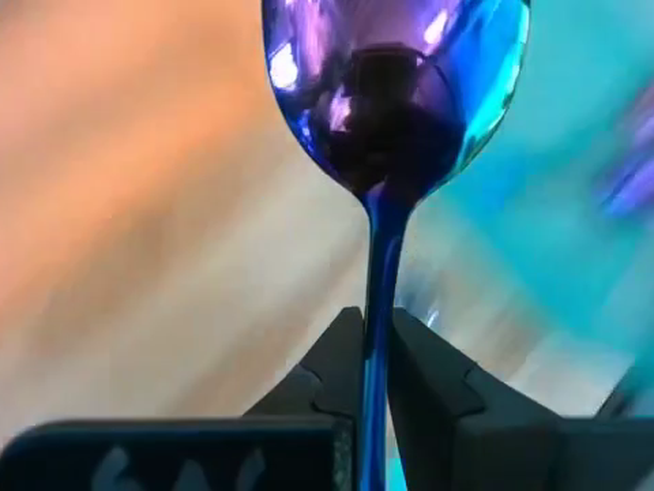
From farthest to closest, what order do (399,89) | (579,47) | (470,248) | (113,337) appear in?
1. (579,47)
2. (470,248)
3. (113,337)
4. (399,89)

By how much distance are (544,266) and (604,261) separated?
0.156ft

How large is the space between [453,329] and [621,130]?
0.181 meters

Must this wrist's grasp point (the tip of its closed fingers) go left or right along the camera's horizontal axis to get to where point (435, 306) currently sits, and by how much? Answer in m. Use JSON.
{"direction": "right", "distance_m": 0.047}

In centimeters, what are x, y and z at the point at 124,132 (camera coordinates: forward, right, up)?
(19.8, -9.1, 5.0)

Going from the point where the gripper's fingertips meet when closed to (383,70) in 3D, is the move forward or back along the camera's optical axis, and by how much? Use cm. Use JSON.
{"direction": "back", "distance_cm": 3.3}

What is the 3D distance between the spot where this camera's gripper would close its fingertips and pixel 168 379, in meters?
0.127

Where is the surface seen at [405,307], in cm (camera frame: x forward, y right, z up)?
(23.2, 4.1, -3.3)

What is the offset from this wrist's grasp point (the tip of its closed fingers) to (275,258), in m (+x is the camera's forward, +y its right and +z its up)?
(0.106, -0.037, 0.014)

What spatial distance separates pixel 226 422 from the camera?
0.118ft

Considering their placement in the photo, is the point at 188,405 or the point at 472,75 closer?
the point at 472,75

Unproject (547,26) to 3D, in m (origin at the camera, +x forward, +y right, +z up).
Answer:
(0.274, 0.138, 0.138)

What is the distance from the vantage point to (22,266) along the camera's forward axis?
18.3 centimetres

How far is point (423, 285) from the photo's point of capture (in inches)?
9.31

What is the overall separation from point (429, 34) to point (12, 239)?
18.6 centimetres

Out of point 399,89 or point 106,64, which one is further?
point 106,64

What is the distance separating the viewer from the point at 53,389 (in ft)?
0.604

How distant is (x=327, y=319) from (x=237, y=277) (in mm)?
49

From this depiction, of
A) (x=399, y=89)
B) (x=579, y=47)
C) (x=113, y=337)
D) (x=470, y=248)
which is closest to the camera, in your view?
(x=399, y=89)

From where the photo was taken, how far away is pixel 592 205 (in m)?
0.274

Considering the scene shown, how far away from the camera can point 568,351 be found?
26.1 cm

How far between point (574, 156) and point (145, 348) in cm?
26.7

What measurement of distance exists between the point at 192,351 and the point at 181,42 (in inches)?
5.66

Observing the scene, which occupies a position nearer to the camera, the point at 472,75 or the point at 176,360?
the point at 472,75

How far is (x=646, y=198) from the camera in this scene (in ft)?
0.946

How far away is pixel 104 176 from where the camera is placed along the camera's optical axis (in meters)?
0.195

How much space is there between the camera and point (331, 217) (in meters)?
0.224
